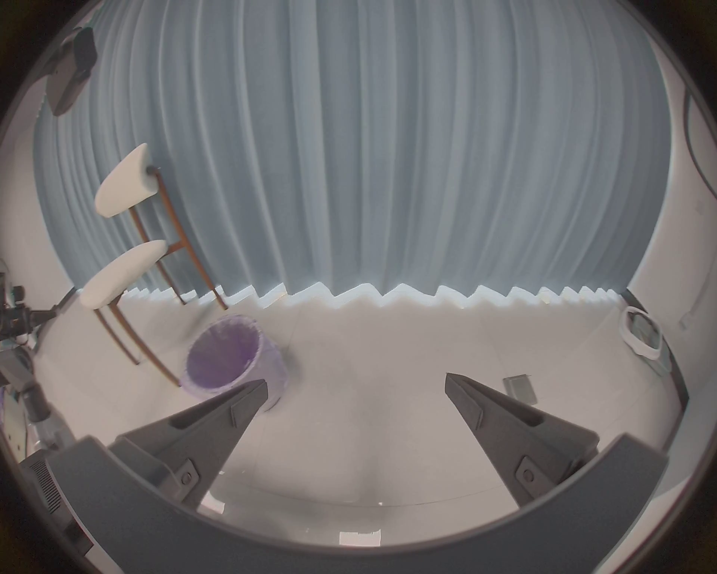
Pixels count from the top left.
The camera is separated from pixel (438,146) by 475 millimetres.
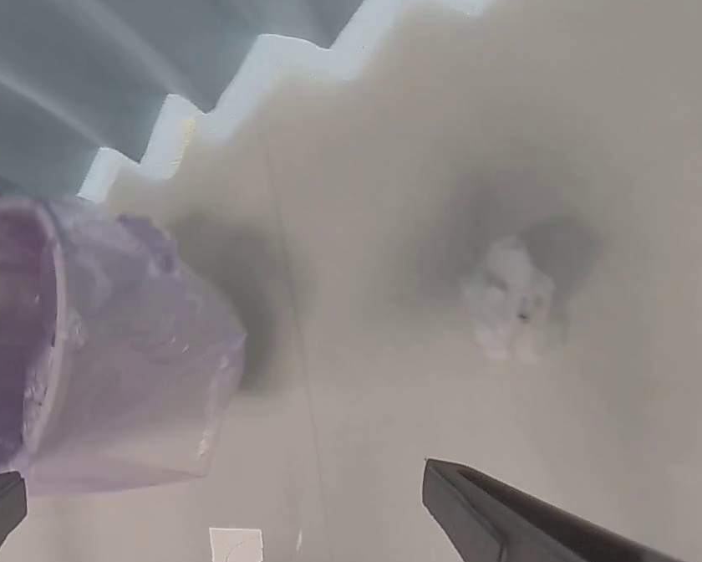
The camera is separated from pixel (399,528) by 419 millimetres.
